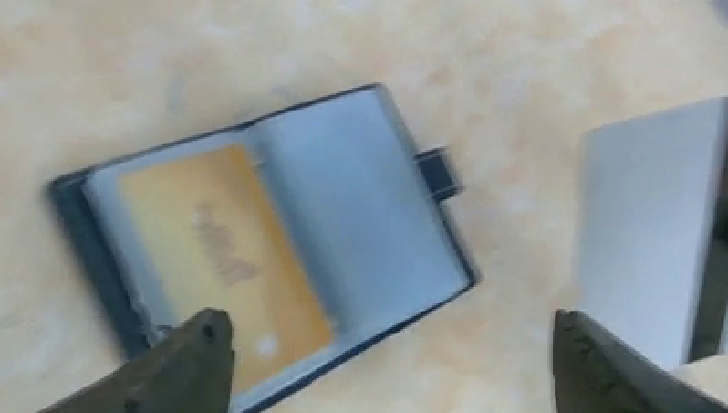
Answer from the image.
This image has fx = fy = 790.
**Question:** What distance separates the pale credit card seen at column 663, row 220 from the camera?
**Answer:** 7.2 inches

**Question:** Camera-wise, the surface at column 179, row 373 or the surface at column 73, row 337, which is closer?
**Answer:** The surface at column 179, row 373

**Question:** Guess how far the surface at column 210, row 64 is from the lens.
**Answer:** 12.8 inches

**Question:** Distance, the pale credit card seen at column 663, row 220 to the surface at column 179, row 373?
**Answer:** 4.8 inches

**Question:** Am I right that the surface at column 499, row 106 is closer to the camera than the surface at column 283, row 105, or not? Yes or no?
**Answer:** No

**Question:** What's the distance from my viewpoint to the surface at column 177, row 284?
**Answer:** 10.8 inches

**Question:** I need to know if the surface at column 345, row 180 is closer than 6.9 inches to the camera. Yes or no?
**Answer:** No

